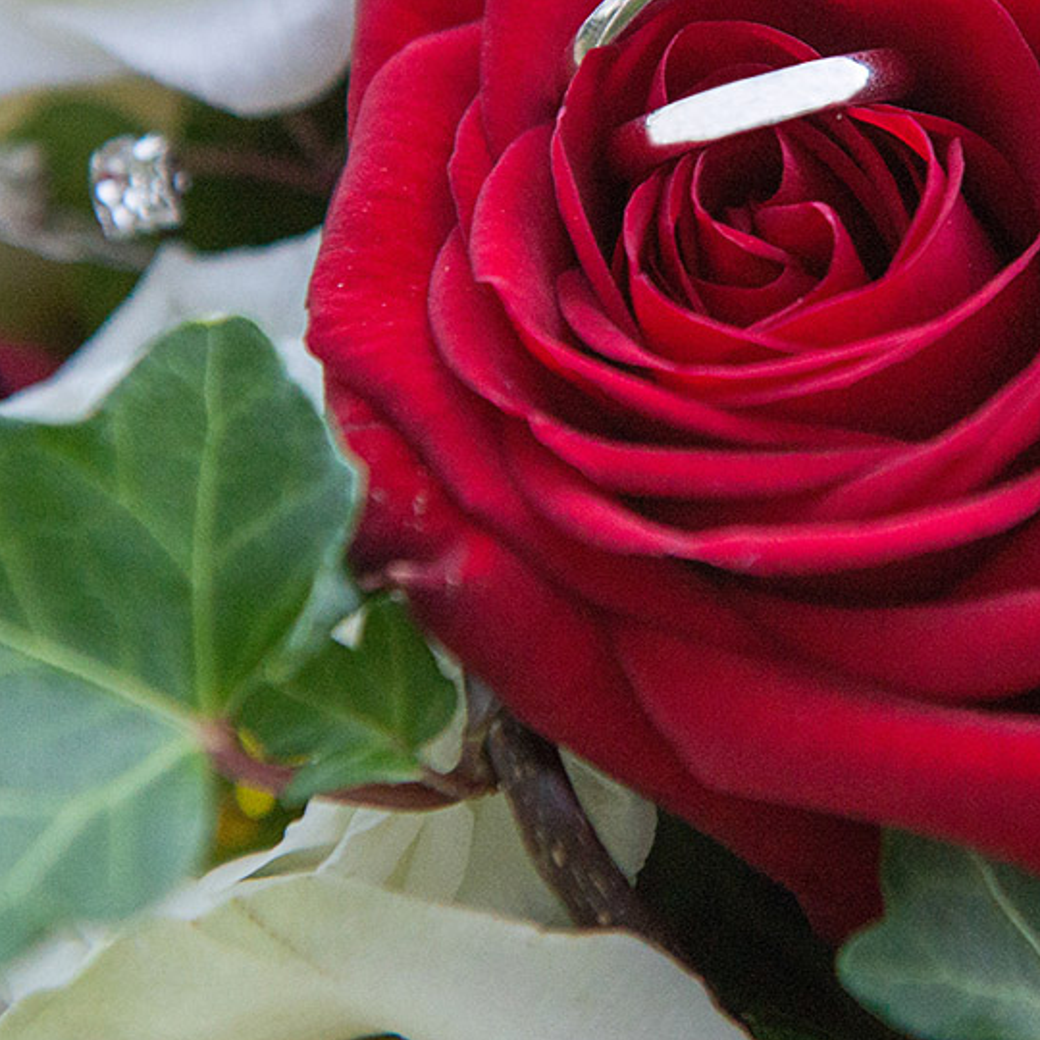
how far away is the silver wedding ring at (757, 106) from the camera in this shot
15.8 cm or so.
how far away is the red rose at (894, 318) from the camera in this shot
15.7 cm or so.
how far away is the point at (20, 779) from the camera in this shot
14.5 cm or so.
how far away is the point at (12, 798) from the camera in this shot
14.3 cm or so.
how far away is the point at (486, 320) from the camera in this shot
15.6 cm or so.
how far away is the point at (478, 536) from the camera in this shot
15.3 cm or so.
